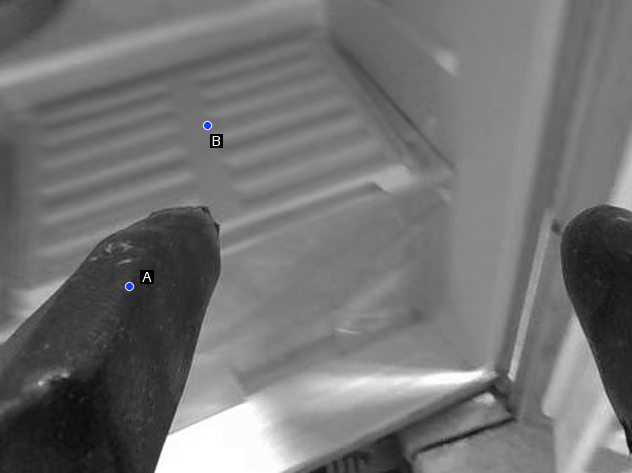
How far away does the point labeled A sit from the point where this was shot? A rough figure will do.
approx. 70 millimetres

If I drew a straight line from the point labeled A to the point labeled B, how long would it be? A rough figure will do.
approx. 461 millimetres

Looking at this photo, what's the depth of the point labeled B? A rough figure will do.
approx. 512 millimetres

